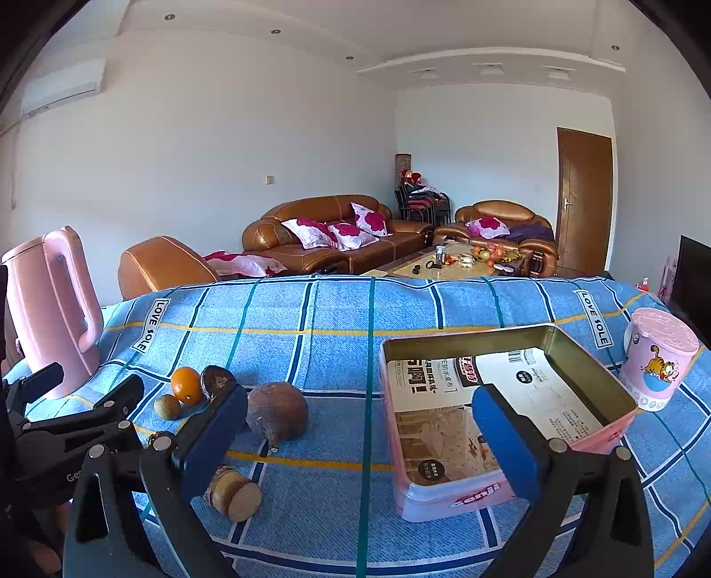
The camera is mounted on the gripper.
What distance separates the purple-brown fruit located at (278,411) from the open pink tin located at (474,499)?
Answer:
0.14 m
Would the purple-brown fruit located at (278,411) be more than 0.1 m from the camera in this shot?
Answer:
yep
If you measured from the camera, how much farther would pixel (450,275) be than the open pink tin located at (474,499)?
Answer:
1.38 m
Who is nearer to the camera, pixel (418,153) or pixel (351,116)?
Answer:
pixel (351,116)
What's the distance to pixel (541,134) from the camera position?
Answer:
2.67 m
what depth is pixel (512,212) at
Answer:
3.04 m
